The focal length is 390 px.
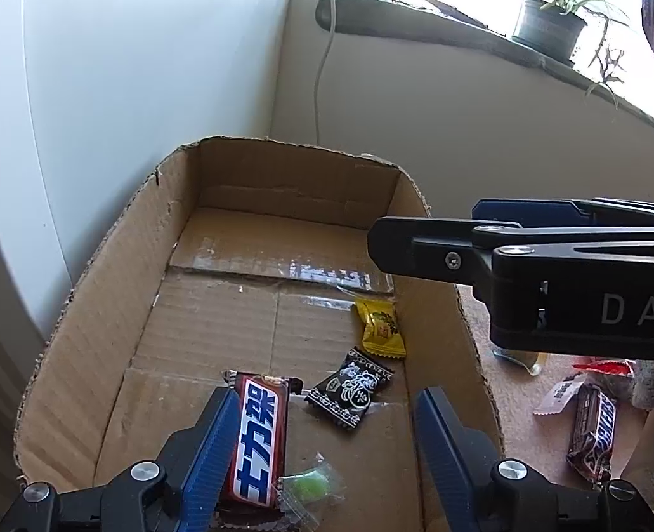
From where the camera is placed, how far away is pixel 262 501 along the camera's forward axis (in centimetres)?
12.8

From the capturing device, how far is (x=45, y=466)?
99 mm

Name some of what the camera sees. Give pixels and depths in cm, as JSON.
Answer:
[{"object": "cardboard box", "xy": [82, 342], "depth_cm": 14.1}, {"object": "green candy", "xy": [311, 488], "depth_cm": 14.1}, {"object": "brown chocolate bar", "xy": [259, 444], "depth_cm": 14.4}]

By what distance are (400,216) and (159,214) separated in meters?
0.167

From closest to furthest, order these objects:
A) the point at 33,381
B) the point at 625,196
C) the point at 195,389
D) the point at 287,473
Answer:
1. the point at 33,381
2. the point at 287,473
3. the point at 195,389
4. the point at 625,196

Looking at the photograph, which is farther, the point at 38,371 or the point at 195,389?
the point at 195,389

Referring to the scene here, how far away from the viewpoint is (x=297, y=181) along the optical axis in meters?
0.297

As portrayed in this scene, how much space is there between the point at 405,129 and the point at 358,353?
585 millimetres

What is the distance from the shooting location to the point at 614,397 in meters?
0.206

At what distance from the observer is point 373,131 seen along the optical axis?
0.703 metres

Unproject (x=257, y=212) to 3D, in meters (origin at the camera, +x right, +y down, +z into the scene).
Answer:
(-0.056, -0.043, 0.307)

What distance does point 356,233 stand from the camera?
0.313 m

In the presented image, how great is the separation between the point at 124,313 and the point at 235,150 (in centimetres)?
15.1

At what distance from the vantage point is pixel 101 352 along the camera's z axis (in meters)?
0.156

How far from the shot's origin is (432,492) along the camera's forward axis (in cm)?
15.2

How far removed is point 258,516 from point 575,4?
0.921 metres

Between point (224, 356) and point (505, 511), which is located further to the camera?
point (224, 356)

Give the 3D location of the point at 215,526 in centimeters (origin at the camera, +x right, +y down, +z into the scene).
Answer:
(-4.6, 10.5, 12.8)
